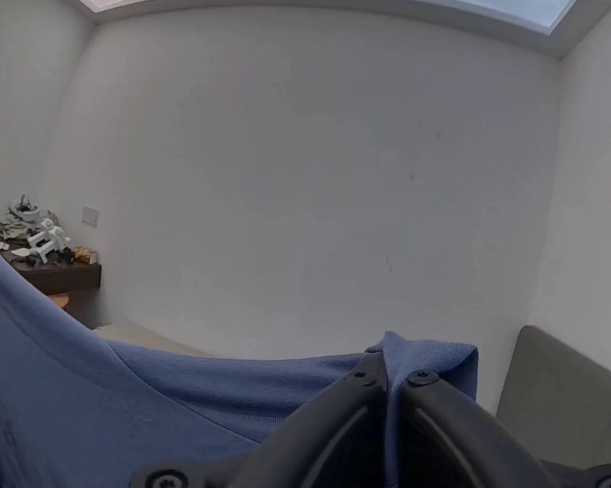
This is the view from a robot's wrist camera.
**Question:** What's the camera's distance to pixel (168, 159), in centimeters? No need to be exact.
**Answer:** About 163cm.

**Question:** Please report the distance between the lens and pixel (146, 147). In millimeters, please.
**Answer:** About 1673mm.

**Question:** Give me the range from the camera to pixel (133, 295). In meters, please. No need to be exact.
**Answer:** About 1.70m.

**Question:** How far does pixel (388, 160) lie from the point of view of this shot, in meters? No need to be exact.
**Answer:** About 1.33m.

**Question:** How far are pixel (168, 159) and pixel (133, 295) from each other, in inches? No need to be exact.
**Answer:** About 30in.

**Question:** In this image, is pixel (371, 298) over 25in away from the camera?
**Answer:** Yes.

